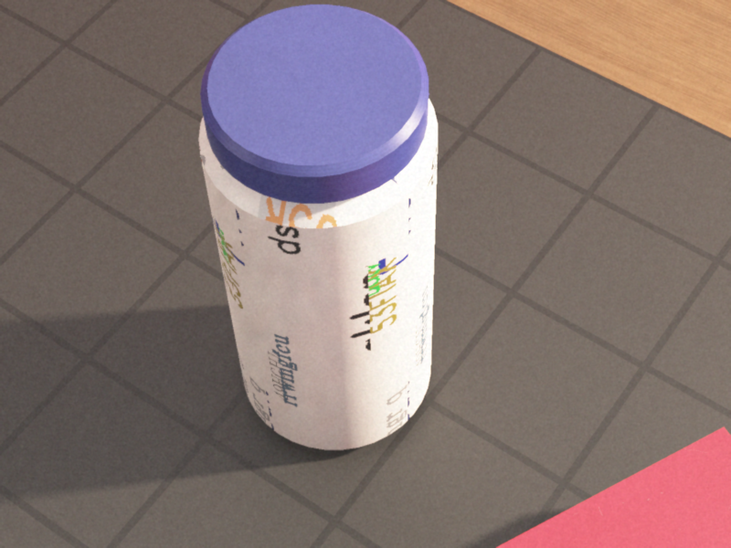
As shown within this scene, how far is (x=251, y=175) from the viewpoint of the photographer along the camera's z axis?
1.159 feet

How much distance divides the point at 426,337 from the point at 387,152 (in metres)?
0.107

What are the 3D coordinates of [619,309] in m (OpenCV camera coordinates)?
(0.090, 0.012, 0.498)

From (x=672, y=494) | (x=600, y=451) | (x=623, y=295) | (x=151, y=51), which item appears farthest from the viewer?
(x=151, y=51)

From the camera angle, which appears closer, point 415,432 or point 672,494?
point 672,494

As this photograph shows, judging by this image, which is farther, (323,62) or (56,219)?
(56,219)

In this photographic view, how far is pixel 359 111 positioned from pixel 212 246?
17.4 cm

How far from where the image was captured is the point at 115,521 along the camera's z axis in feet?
1.499

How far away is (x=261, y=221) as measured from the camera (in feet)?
1.190

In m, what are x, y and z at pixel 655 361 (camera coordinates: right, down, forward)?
(0.100, 0.030, 0.486)

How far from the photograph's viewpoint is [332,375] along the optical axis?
0.422 metres

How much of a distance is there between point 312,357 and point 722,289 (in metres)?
0.169

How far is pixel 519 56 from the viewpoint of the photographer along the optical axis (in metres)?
0.567

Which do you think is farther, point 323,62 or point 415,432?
point 415,432

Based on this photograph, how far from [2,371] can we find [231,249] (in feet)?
0.462

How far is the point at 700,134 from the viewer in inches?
21.33

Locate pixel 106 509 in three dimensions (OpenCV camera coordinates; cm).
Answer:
(-8.5, 7.7, 45.9)

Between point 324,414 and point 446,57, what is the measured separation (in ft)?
0.612

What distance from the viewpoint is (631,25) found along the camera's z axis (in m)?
1.601

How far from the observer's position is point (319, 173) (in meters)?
0.346

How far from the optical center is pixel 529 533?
40.6cm

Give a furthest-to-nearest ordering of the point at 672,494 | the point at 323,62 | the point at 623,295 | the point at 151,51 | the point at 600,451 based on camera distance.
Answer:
the point at 151,51 > the point at 623,295 > the point at 600,451 > the point at 672,494 > the point at 323,62
